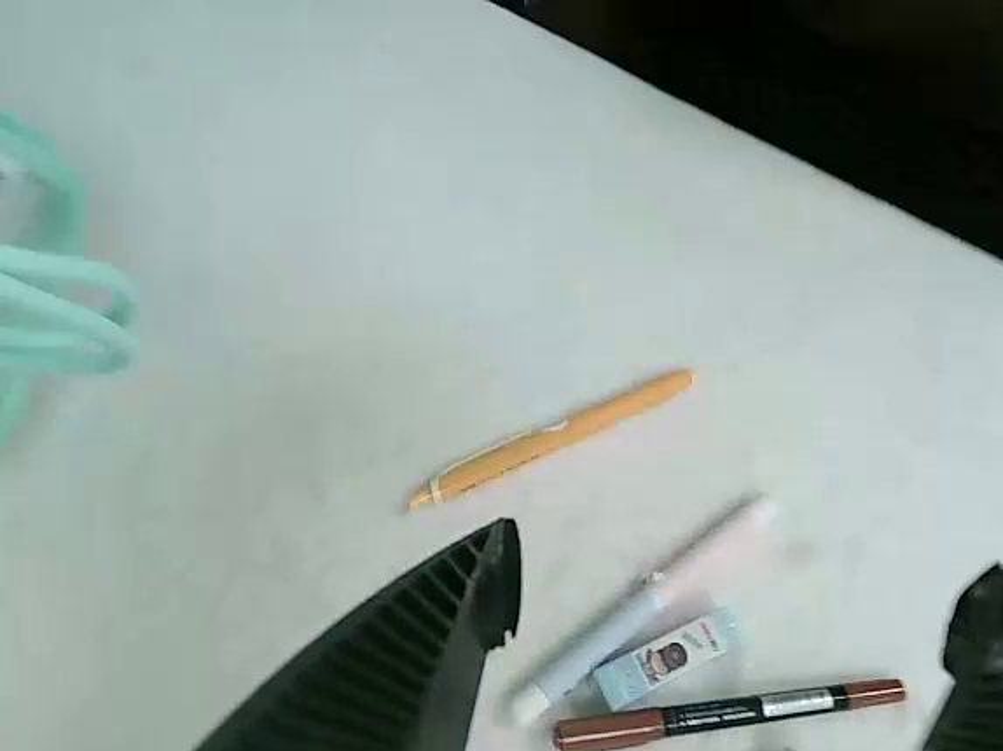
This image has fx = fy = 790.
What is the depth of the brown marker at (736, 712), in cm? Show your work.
Actual size ~ 13.7 cm
Opposite edges: (552, 739), (905, 689)
Size in pixels = sqrt((905 - 552)**2 + (739 - 689)**2) = 357 px
Depth = focal length * actual size / size in pixels = 790 * 13.7 / 357 = 30.3 cm
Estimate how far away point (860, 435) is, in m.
0.36
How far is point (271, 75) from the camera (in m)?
0.41
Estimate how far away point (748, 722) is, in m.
0.30
